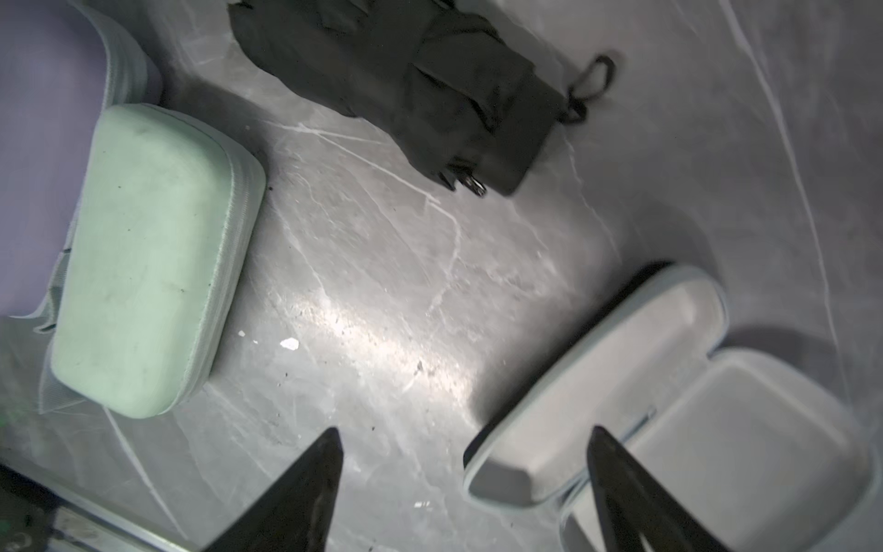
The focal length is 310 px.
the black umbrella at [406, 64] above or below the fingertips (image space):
Above.
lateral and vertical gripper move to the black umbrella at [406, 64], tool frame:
2.4 centimeters left, 10.3 centimeters up.
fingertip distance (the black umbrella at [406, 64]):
14.9 centimeters.
